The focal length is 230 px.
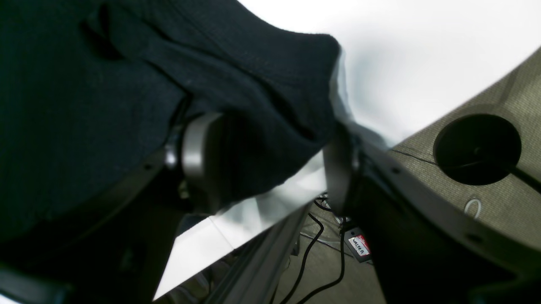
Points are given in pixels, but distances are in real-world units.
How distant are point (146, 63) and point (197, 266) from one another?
5.76 inches

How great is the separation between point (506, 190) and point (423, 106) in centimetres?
89.4

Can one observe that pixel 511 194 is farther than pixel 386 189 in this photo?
Yes

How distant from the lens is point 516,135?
64.1cm

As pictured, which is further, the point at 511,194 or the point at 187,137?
the point at 511,194

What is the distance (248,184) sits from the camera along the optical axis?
0.119 m

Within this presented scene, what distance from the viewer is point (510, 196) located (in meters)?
0.699

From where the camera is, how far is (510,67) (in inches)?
3.58

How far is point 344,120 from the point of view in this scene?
0.354 feet

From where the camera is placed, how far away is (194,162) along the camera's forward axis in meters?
0.081

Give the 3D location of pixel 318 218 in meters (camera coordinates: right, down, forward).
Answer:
(0.188, 0.261, 0.918)

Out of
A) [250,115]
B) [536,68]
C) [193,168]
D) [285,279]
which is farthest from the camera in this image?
[285,279]

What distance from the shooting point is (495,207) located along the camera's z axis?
0.719 m

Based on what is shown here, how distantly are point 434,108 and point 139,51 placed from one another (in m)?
0.153

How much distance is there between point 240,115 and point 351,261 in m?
0.989

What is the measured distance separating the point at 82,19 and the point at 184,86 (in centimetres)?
7.9

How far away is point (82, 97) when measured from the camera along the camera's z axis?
0.489ft

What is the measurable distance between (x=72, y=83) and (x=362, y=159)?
0.181 m

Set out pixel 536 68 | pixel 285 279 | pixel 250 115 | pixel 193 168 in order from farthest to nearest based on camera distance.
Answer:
pixel 285 279 > pixel 536 68 > pixel 250 115 > pixel 193 168

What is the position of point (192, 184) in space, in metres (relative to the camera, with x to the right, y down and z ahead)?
(-0.029, 0.012, 0.085)

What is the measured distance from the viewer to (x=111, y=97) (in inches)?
5.59

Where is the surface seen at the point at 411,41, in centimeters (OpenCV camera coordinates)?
(6.1, -4.8, 10.0)

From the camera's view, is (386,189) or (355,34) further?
(355,34)
